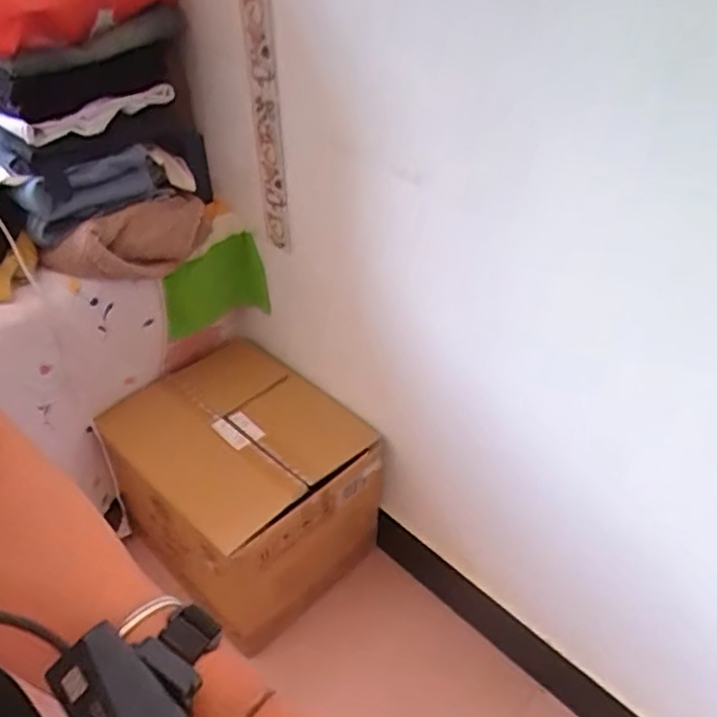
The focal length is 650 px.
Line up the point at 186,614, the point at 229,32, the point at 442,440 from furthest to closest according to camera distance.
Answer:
1. the point at 442,440
2. the point at 229,32
3. the point at 186,614

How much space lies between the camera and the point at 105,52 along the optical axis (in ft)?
3.079

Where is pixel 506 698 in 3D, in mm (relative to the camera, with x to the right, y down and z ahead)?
(262, 599, 1147)

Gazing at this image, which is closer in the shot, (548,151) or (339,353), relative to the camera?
(548,151)

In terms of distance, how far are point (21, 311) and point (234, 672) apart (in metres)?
0.866

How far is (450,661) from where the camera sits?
3.953 feet

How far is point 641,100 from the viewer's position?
29.8cm

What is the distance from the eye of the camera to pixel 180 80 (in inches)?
42.66

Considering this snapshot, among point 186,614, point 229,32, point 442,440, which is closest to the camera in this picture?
point 186,614

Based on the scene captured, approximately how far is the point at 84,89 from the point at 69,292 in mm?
297

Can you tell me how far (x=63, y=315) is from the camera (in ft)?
3.346

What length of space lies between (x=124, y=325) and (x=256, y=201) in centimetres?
30.6

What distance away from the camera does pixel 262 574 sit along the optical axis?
105.4 centimetres

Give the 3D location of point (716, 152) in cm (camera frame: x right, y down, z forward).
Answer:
(19.5, -11.2, 35.4)

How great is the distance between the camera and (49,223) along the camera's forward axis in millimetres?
978

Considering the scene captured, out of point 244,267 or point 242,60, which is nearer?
point 242,60

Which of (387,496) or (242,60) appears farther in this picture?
(387,496)

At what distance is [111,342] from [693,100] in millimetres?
999

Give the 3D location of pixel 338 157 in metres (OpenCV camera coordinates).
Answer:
(-0.029, -0.292, 0.942)

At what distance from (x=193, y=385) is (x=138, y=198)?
0.362 metres

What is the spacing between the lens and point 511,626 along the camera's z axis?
1.131m

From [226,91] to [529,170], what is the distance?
619 millimetres

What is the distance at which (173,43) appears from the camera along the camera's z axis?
1.026m
